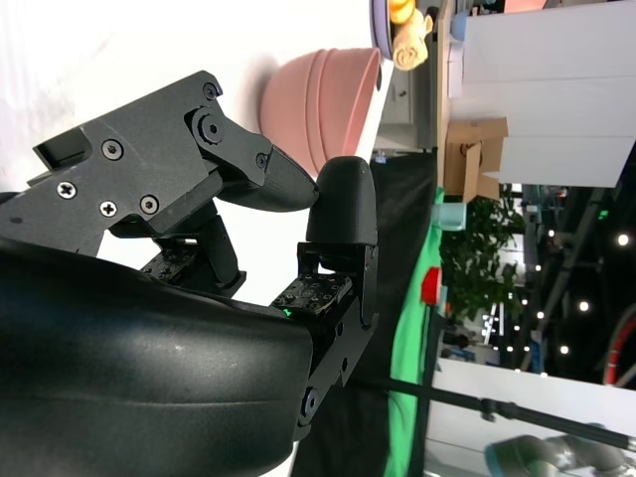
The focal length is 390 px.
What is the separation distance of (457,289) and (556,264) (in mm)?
1922

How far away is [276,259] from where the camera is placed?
434mm

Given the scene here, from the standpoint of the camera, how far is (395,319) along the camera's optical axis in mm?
1025

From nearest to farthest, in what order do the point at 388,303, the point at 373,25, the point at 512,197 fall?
1. the point at 373,25
2. the point at 388,303
3. the point at 512,197

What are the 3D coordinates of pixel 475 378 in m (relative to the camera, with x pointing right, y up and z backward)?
(0.998, -0.885, -2.512)

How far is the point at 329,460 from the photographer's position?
80.8 centimetres

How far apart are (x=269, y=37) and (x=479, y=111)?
201.5cm

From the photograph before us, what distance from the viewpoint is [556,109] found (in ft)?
6.583

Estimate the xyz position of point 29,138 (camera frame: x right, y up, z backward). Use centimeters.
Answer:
(-12.7, 4.5, -16.9)

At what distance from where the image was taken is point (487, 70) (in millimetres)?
1959

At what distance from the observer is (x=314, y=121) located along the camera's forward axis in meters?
0.342

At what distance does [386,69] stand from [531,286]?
182.28 inches

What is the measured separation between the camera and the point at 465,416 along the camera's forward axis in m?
2.420

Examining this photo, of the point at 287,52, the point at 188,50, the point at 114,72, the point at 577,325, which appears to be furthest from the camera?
the point at 577,325

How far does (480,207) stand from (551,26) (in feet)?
6.201

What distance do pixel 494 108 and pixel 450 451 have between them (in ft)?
6.718

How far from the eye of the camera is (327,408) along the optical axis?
89.2cm

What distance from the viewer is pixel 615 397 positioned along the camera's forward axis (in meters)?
2.333

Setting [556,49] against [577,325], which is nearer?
[556,49]

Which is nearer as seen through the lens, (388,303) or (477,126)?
(388,303)

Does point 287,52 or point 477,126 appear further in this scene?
point 477,126

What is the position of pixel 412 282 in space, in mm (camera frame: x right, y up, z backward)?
(248, -112, -1057)

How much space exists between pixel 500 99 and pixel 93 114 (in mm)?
2232
